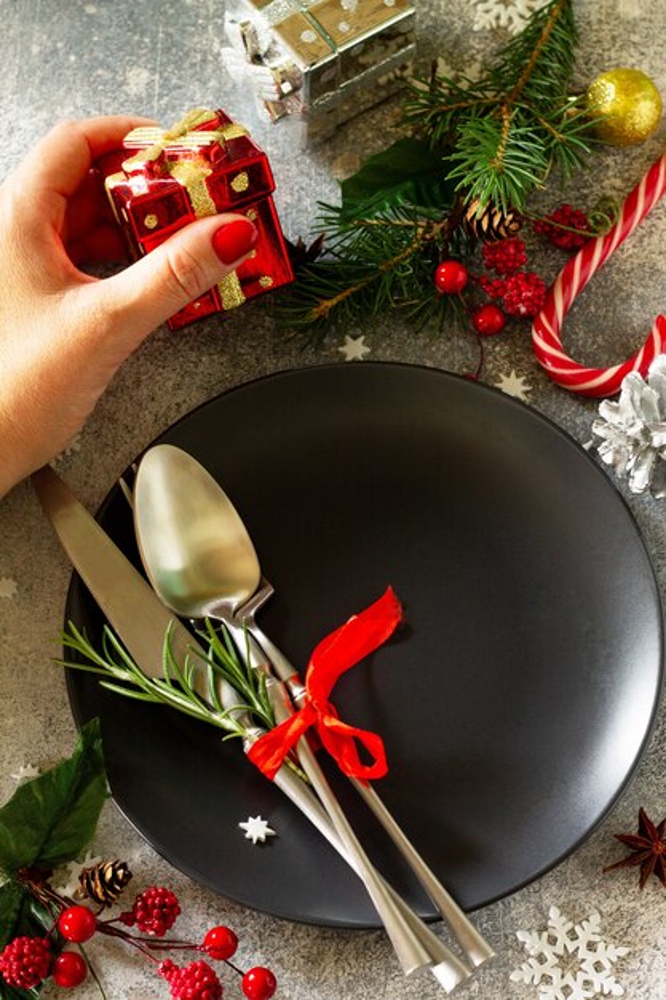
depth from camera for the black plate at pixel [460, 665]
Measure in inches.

Close to 32.0 inches.

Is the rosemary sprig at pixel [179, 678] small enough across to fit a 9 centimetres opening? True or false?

True.

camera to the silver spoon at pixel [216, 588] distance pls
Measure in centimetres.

Maybe 80.6 centimetres.

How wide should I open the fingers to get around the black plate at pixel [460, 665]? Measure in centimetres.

26.0 centimetres wide.

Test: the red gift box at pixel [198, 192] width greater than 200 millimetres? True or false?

False.

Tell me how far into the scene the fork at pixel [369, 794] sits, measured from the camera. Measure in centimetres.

About 78.3 centimetres from the camera.

